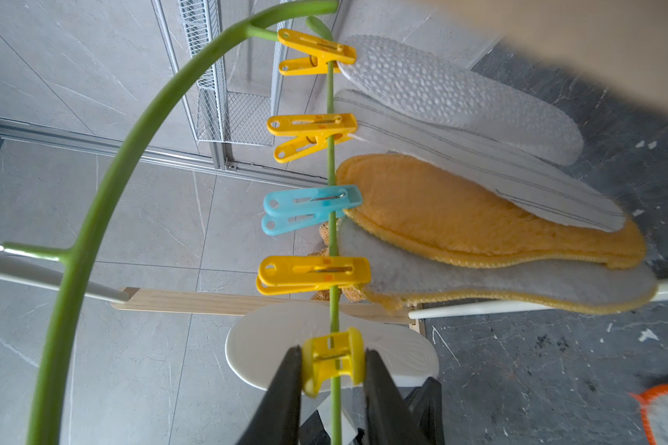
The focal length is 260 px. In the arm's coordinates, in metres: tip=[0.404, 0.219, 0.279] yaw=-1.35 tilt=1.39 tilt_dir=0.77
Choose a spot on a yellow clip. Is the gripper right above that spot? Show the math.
Yellow clip: at (331, 359)
Going straight down, the gripper lands at: (337, 360)
Offset right in the picture: about -0.002 m
Offset up in the picture: about -0.001 m
Picture right, in the arm's axes = (cos(yaw), sin(yaw)) = (cos(-1.35), sin(-1.35)) = (0.219, -0.976)
Picture up, in the arm's axes = (-sin(yaw), cos(yaw)) = (0.976, 0.219)
Move = offset right * picture right + offset up * picture up = -0.002 * (0.219, -0.976) + (-0.001) * (0.976, 0.219) = (-0.001, 0.002) m
Goal = tip + move = (0.404, 0.219) + (-0.001, 0.002) = (0.403, 0.221) m
Length of the move = sqrt((-0.001)^2 + 0.002^2) = 0.002 m
Lined up (within 0.02 m)? 0.002 < 0.02, so yes
